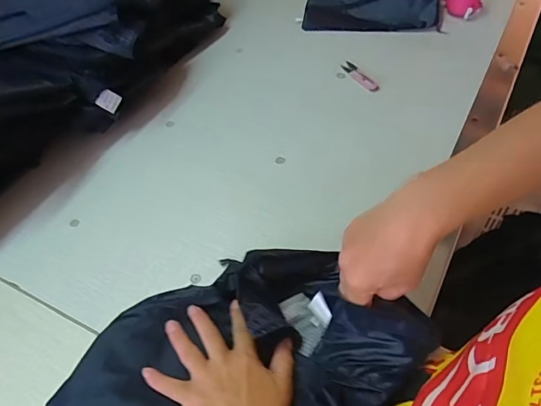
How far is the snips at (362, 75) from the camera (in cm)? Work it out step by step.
Edge pixels: (343, 63), (377, 91)
Actual span ≈ 8.3 cm
Apparent span = √((377 - 343)² + (91 - 63)²) = 44 px
Focal length ≈ 420 px
Depth = focal length × actual span / apparent span = 420 × 8.3 / 44 = 79.2 cm
